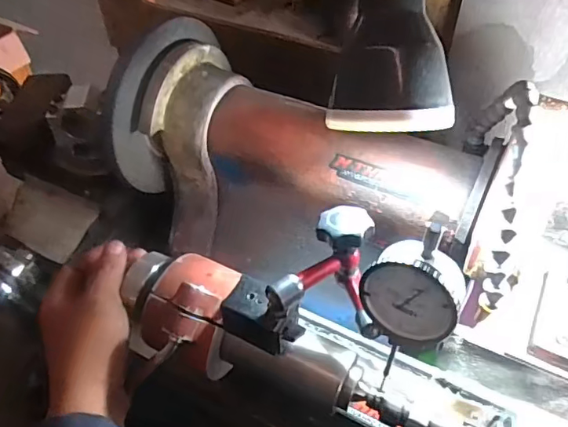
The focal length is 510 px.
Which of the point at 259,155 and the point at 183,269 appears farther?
the point at 259,155

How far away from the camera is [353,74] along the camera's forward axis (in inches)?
13.15

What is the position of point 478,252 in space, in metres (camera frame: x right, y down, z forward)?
(0.137, 0.027, 0.356)

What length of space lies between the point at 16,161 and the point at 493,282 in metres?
0.575

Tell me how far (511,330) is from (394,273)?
27.1cm

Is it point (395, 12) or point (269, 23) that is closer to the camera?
point (395, 12)

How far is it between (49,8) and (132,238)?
1989mm

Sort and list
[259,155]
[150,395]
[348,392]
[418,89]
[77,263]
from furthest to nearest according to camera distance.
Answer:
[150,395] > [259,155] > [77,263] > [348,392] > [418,89]

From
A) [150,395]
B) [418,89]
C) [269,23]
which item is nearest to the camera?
[418,89]

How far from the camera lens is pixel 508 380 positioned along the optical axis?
48.2 centimetres

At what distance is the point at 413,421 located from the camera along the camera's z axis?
1.096 ft

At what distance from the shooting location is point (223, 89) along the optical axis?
499mm

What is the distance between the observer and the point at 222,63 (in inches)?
21.89

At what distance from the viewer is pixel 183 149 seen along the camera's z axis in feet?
1.674

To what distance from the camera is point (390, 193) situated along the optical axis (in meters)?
0.439

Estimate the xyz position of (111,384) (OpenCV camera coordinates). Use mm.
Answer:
(-121, 120, 356)

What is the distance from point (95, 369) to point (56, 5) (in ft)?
7.561

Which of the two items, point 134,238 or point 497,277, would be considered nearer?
point 497,277

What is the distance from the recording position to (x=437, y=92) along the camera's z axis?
31.2 cm

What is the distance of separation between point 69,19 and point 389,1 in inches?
92.47

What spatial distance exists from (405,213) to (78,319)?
0.902ft

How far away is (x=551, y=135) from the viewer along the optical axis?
61.9 cm

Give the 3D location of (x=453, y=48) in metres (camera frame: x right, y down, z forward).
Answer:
(0.207, -0.202, 0.618)
